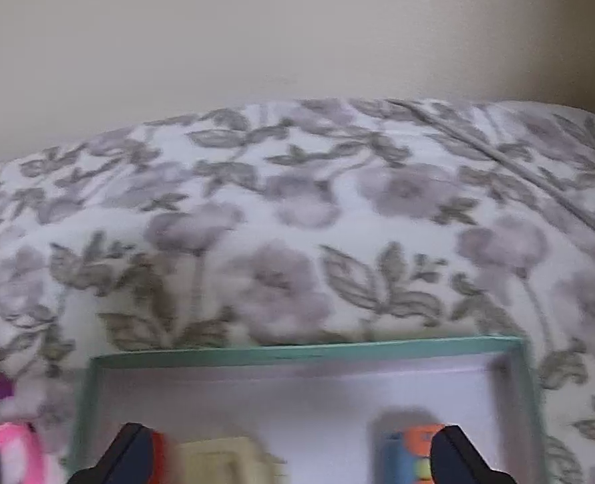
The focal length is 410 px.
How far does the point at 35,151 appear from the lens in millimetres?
414

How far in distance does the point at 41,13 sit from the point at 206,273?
1.058 feet

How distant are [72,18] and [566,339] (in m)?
0.483

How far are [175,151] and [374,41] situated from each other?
0.209 meters

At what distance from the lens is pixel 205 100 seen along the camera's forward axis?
389 mm

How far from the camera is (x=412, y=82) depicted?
377 mm

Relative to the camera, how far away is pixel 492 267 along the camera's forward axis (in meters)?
0.246

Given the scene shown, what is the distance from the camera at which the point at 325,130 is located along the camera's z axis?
13.69 inches

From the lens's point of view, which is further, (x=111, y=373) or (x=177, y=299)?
(x=177, y=299)

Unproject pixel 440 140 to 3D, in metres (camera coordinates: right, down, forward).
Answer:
(0.120, -0.090, 0.329)

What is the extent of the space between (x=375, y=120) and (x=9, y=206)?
374 millimetres

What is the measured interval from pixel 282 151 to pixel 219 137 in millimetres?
64

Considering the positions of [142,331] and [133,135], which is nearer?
[142,331]

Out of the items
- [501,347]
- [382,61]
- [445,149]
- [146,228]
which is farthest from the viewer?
[382,61]

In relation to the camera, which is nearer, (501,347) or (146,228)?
(501,347)

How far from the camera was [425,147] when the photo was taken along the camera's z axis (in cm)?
32.3

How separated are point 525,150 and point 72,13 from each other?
0.435 meters

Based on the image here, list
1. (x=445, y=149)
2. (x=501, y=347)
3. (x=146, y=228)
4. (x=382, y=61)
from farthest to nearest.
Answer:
(x=382, y=61) > (x=445, y=149) > (x=146, y=228) > (x=501, y=347)

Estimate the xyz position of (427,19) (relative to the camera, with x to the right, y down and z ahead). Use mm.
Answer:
(119, -213, 334)

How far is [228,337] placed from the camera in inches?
9.19

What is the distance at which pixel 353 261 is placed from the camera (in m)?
0.259

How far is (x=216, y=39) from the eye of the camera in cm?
34.8

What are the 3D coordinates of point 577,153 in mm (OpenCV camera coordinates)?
(259, -95, 317)
